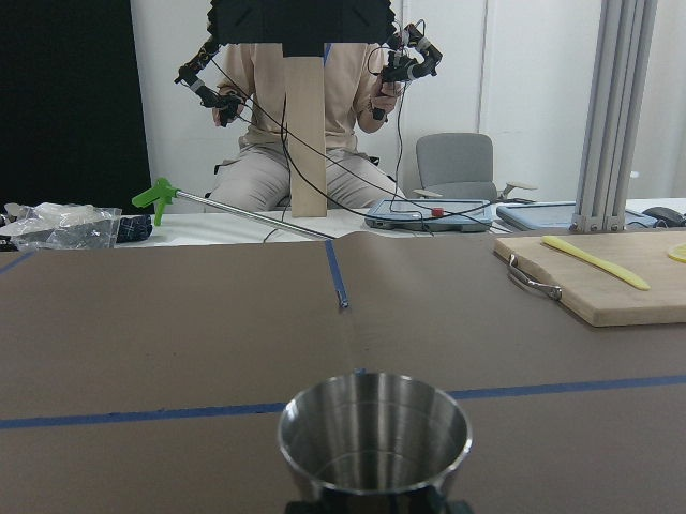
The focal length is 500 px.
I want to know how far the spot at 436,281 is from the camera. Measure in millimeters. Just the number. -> 474
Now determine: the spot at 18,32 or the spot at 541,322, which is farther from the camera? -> spot at 18,32
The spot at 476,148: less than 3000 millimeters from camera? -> Yes
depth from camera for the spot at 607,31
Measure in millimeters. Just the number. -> 613
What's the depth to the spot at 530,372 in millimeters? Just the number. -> 329
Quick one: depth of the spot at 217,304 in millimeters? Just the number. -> 423
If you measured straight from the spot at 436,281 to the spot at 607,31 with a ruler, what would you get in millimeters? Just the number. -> 408
